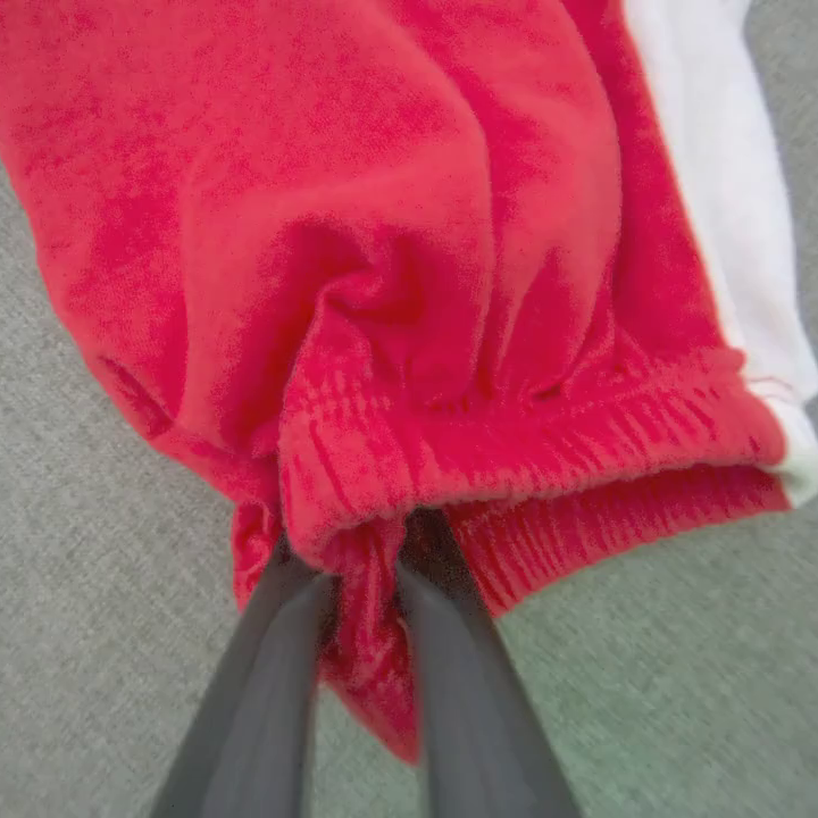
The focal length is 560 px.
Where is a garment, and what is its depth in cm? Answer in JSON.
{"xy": [407, 214], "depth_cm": 8.2}
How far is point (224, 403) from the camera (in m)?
0.09
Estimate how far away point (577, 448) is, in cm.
8.7
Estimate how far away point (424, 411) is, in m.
0.09
